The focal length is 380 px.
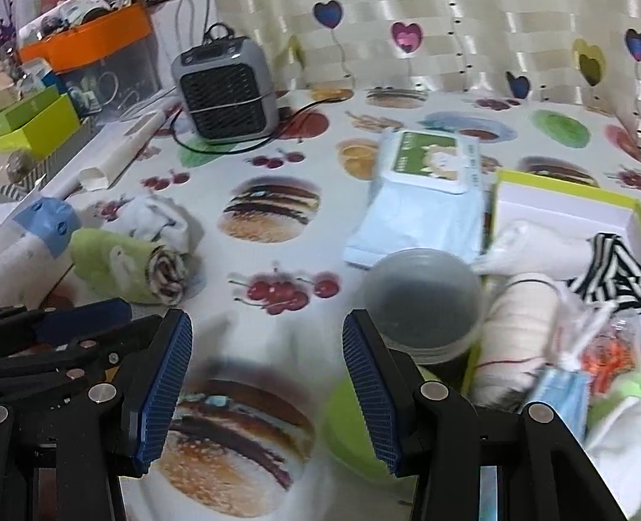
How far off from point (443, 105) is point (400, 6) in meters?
0.169

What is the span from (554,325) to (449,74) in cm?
48.7

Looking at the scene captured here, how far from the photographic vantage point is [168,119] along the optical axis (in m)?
0.574

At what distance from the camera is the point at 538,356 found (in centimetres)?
16.7

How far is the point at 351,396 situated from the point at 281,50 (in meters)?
0.591

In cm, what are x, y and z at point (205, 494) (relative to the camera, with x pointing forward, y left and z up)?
(18.0, 6.0, -13.7)

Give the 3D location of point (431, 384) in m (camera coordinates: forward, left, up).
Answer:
(0.088, -0.028, -0.031)

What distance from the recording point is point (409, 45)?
49.7cm

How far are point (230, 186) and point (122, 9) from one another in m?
0.493

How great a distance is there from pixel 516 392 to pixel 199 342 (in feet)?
0.683

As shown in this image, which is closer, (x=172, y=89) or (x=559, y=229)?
(x=559, y=229)

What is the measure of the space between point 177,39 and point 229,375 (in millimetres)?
705

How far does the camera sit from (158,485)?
0.601 feet

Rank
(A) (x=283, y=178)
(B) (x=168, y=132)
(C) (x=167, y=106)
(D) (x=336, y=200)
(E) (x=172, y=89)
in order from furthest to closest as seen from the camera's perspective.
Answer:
1. (E) (x=172, y=89)
2. (C) (x=167, y=106)
3. (B) (x=168, y=132)
4. (A) (x=283, y=178)
5. (D) (x=336, y=200)

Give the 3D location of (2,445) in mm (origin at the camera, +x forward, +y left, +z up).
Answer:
(47, 59, -39)

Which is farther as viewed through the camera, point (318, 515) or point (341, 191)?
point (341, 191)

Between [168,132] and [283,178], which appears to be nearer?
[283,178]

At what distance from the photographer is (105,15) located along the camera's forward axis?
1.664ft

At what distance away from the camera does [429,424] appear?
0.257 ft

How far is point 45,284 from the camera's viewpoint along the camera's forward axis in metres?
0.296

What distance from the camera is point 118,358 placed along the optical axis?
0.147 m

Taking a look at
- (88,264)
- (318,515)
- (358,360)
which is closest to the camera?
(358,360)

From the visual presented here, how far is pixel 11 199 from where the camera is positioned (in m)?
0.462
